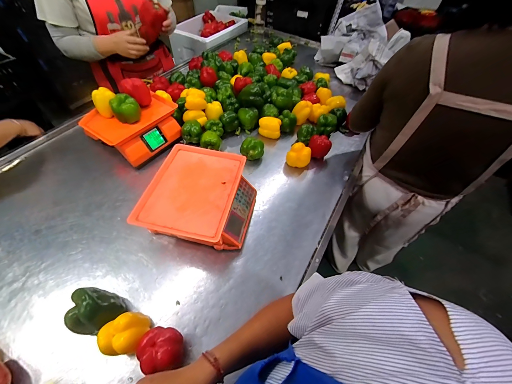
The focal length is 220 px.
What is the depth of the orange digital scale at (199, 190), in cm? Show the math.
Opposite edges: (139, 197), (248, 226)
Real size ≈ 33.9 cm
Size in pixels = sqrt((248 - 139)^2 + (226 - 197)^2) = 113 px
Distance from the camera = focal length * real size / size in pixels = 220 * 33.9 / 113 = 66.0 cm
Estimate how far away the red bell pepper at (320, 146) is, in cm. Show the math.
Opposite edges: (319, 135), (319, 159)
Real size ≈ 9.7 cm
Size in pixels = 159 - 135 = 24 px
Distance from the camera = focal length * real size / size in pixels = 220 * 9.7 / 24 = 88.9 cm
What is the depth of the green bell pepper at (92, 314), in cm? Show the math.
Opposite edges: (67, 310), (129, 310)
Real size ≈ 13.6 cm
Size in pixels = 129 - 67 = 62 px
Distance from the camera = focal length * real size / size in pixels = 220 * 13.6 / 62 = 48.3 cm
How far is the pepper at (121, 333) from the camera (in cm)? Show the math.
Opposite edges: (100, 329), (150, 329)
Real size ≈ 10.8 cm
Size in pixels = 150 - 100 = 50 px
Distance from the camera = focal length * real size / size in pixels = 220 * 10.8 / 50 = 47.5 cm
